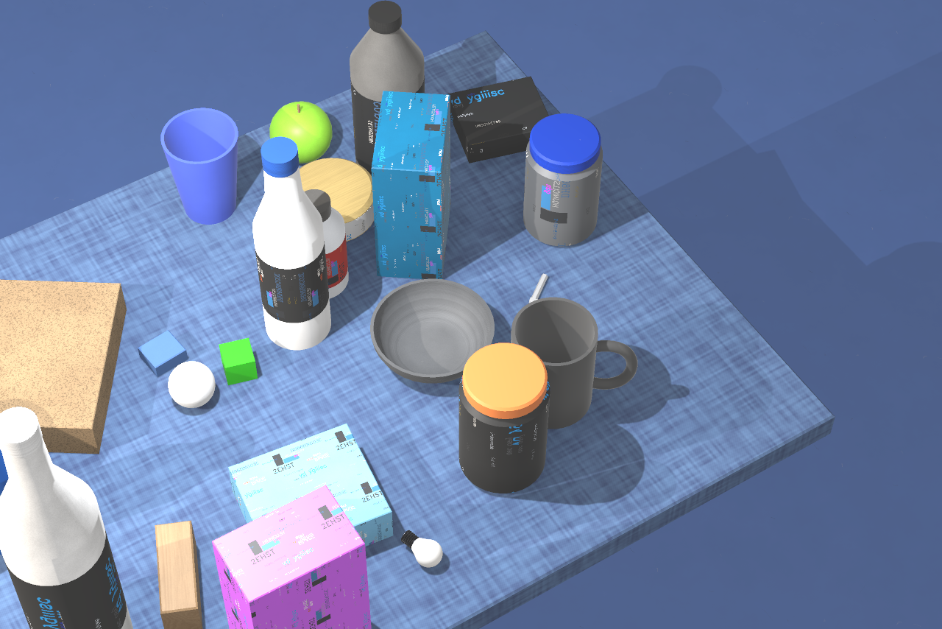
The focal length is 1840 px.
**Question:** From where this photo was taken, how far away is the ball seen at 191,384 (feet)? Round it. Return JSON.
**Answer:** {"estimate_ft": 5}

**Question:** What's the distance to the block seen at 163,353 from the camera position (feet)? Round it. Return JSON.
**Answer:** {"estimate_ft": 5}

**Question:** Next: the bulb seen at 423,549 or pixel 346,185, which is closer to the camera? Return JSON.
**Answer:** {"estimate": "bulb seen at 423,549"}

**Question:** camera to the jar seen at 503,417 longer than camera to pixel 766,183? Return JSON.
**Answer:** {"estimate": false}

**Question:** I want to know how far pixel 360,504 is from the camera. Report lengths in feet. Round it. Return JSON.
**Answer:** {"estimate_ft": 5}

